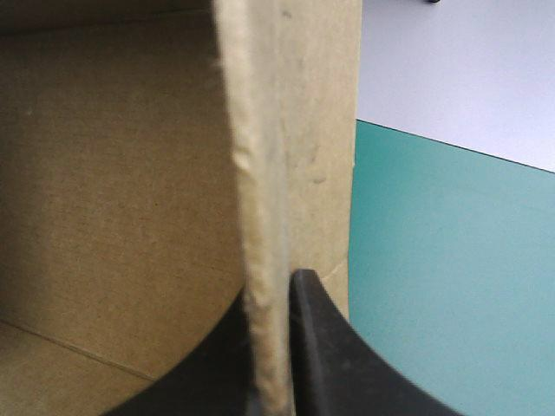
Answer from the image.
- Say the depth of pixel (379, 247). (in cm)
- Approx. 47.4 cm
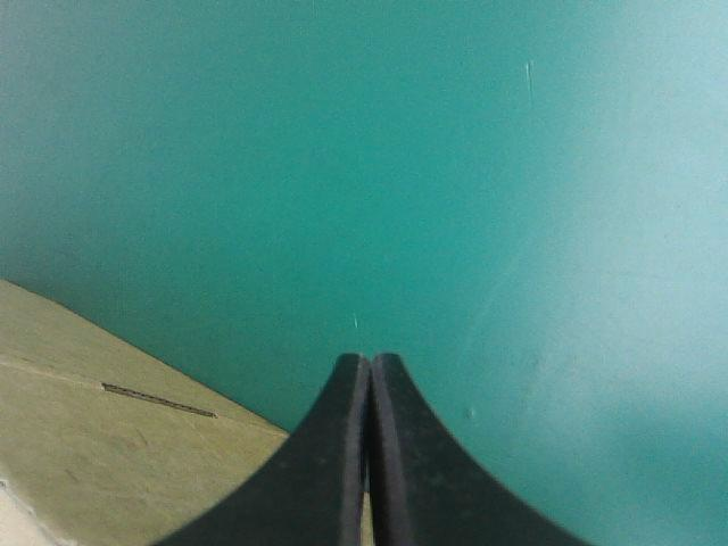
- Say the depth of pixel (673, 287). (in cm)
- Approx. 22.1 cm
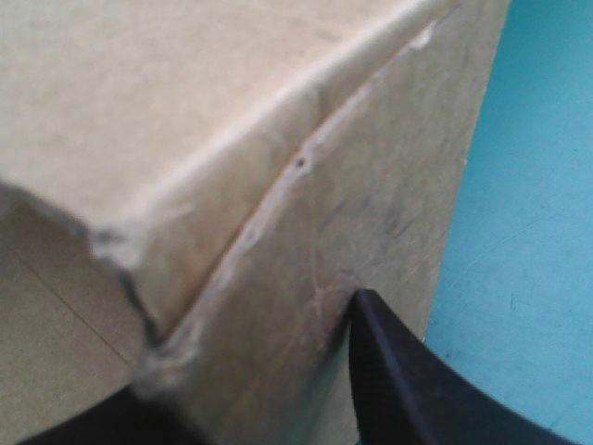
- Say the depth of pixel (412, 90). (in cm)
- Approx. 9.5 cm
